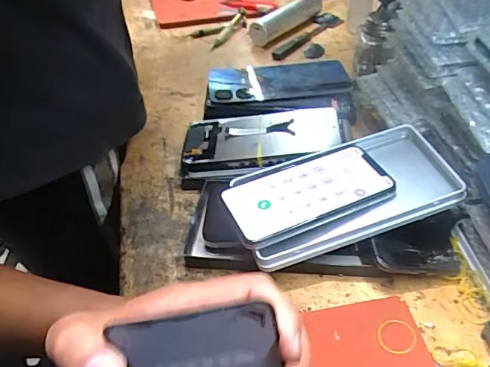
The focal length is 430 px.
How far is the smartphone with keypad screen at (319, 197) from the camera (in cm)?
36.6
